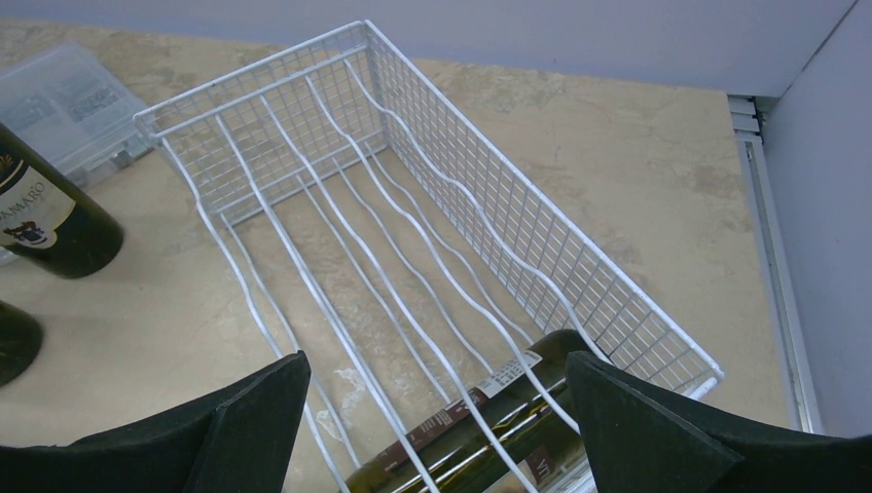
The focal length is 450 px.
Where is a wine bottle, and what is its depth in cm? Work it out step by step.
Position in the image: (59, 230)
Opposite edges: (7, 249), (66, 179)
Size in the image = sqrt((66 - 7)^2 + (249 - 179)^2) = 92 px
Real size: about 7.3 cm
Distance from the camera = focal length * real size / size in the image = 450 * 7.3 / 92 = 35.7 cm
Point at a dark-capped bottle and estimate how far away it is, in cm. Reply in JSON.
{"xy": [20, 326], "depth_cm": 37.5}
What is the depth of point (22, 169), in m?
0.34
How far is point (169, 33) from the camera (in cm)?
63.1
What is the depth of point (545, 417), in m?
0.27
